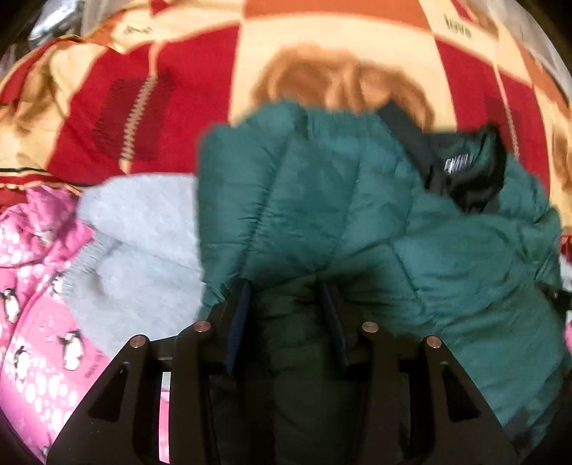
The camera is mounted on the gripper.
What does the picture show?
Black gripper fingers are in front of a dark green fabric item, with grey, pink penguin-patterned and red-and-yellow fabrics around it.
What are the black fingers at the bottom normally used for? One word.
Grasping
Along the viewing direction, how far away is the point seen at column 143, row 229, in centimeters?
15.9 cm
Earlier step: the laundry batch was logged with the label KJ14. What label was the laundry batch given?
The laundry batch was labelled KJ14.
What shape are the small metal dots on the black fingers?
Small and round
